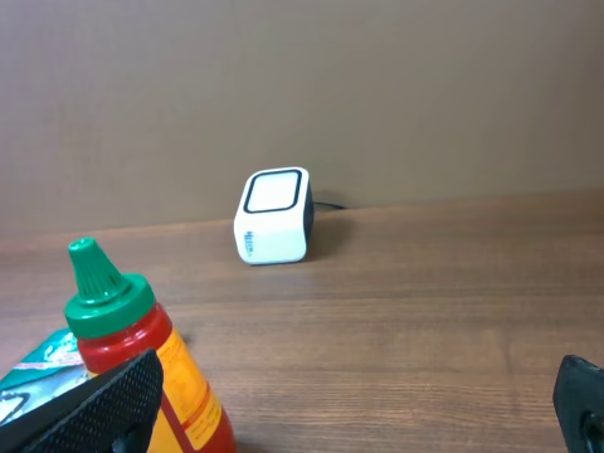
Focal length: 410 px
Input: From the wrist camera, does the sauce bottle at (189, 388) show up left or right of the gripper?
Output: left
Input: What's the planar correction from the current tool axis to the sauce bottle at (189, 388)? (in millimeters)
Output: left 101 mm, then down 117 mm
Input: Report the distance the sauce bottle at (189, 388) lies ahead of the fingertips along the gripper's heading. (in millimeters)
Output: approx. 107 mm
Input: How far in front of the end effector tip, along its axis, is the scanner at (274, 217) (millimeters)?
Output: approx. 387 mm
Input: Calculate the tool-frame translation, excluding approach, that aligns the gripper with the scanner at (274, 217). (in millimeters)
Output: left 105 mm, then down 128 mm
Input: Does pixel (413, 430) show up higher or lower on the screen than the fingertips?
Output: lower
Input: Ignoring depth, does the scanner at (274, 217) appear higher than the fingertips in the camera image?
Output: yes
